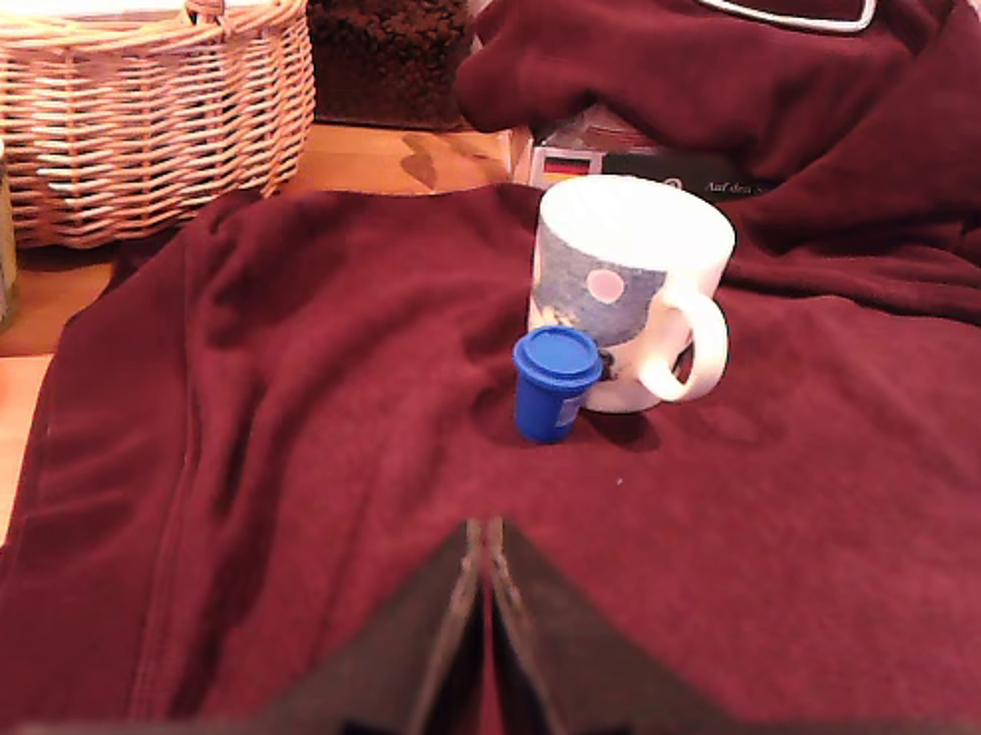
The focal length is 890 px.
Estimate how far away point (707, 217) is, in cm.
39.8
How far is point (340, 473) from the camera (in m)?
0.350
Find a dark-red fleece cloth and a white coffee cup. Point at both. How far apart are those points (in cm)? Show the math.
Dark-red fleece cloth: pixel (835, 539), depth ≈ 35.3 cm
White coffee cup: pixel (632, 253), depth ≈ 36.4 cm
Difference in the image plane ≈ 13.7 cm
Depth difference = 36.4 − 35.3 = 1.1 cm
Total distance = √(difference in the image plane² + depth difference²) = √(13.7² + 1.1²) = 13.7 cm
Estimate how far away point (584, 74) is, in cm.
47.6
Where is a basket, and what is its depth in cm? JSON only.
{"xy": [130, 124], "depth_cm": 41.2}
